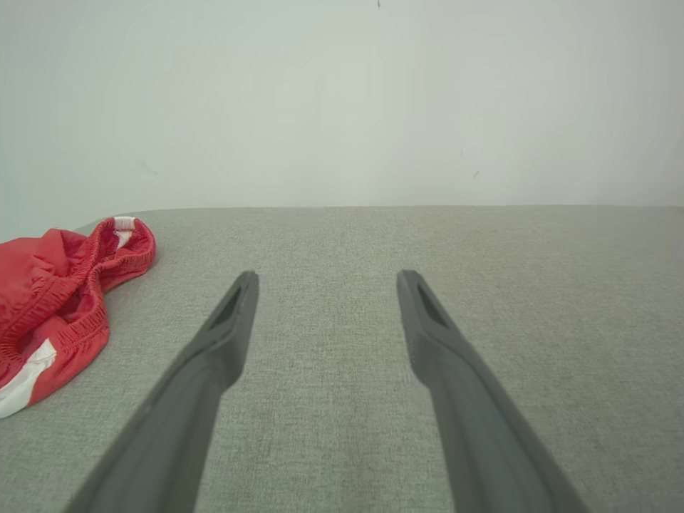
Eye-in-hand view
Relative to the camera, pixel x=596, y=67 sits at a depth of 551 mm.
Of pixel x=554, y=57 and pixel x=353, y=412, the camera is closer to pixel x=353, y=412.
From the viewpoint of this photo, pixel x=199, y=291 is 287 mm away.
Measured from the camera, pixel x=217, y=255 sits behind pixel x=444, y=380 by 263 mm.
